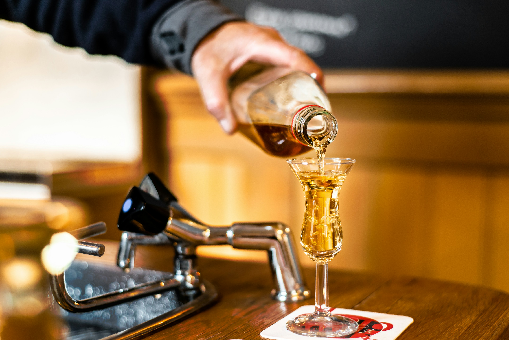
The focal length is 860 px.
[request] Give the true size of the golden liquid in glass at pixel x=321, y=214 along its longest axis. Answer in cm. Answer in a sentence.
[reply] I'd guess 7.2 centimetres.
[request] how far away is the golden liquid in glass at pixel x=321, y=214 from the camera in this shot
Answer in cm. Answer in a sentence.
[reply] The golden liquid in glass at pixel x=321, y=214 sits about 69.5 centimetres away.
